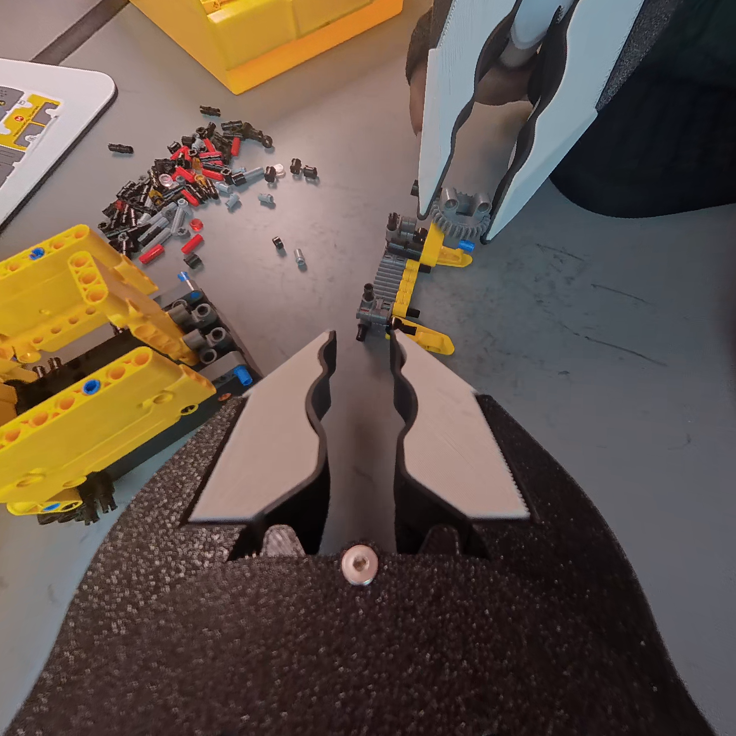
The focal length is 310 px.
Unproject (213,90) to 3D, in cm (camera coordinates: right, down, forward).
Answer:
(-13.1, -23.6, 26.5)

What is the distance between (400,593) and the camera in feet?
0.160

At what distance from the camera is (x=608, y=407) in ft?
0.531

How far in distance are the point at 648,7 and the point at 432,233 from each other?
0.113m

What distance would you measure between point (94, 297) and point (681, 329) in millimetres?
275

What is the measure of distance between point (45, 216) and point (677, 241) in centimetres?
42.3

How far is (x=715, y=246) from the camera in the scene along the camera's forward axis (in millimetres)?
194

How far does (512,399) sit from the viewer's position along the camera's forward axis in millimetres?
165

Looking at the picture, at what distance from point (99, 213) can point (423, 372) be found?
0.854 ft

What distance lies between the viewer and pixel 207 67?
0.871 feet

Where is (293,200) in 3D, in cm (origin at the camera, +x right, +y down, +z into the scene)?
(-5.2, -11.8, 21.9)

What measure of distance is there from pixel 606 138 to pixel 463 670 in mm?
287

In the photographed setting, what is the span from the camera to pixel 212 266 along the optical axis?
0.201m

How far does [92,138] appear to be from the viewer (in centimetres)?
24.7

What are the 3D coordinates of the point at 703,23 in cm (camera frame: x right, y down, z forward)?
(19.5, -20.0, 18.0)

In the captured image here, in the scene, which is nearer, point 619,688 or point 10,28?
point 619,688

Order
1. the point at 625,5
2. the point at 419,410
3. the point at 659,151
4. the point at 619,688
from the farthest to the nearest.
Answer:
the point at 659,151 > the point at 625,5 > the point at 419,410 > the point at 619,688

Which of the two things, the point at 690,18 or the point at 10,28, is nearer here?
the point at 690,18

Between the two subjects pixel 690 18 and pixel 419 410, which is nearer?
pixel 419 410

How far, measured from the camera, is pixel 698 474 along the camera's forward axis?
14.9cm

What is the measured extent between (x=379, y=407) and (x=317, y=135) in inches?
8.66

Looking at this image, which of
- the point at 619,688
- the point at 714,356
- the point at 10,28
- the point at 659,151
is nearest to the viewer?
the point at 619,688

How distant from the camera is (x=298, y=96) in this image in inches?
10.22
